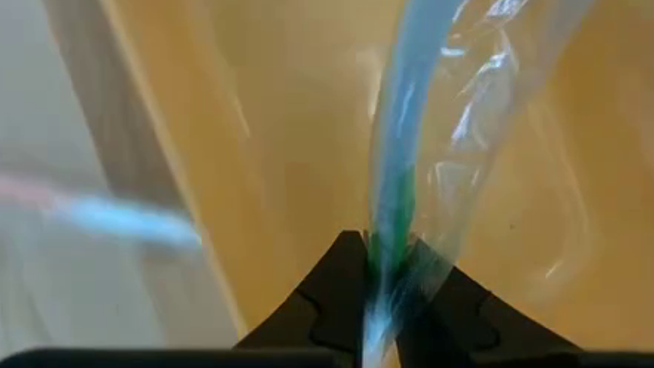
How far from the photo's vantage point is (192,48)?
0.588ft

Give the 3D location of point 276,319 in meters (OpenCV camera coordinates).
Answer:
(-0.007, 0.018, 0.066)

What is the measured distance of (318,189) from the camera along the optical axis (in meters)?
0.184

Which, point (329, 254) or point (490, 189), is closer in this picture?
point (329, 254)

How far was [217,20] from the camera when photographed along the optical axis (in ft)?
0.585

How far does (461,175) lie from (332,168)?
0.050 m

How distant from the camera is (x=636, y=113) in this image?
18.3 cm

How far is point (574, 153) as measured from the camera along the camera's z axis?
0.190m

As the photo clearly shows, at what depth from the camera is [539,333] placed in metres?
0.063

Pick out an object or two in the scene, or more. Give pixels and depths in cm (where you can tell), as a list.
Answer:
- clear-wrapped toothbrush [399, 183]
- wrapped toothbrush [380, 257]: 9.4 cm

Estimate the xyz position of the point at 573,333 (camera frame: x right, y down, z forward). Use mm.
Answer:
(98, 59, 191)

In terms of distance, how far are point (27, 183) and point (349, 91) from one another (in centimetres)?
12.8

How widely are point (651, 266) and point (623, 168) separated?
0.040 metres

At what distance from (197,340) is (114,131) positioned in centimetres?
8.7

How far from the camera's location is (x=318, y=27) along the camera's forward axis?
17.8 centimetres

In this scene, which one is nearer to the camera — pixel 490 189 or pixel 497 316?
pixel 497 316

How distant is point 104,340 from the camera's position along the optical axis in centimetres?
19.1

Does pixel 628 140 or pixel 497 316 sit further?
pixel 628 140
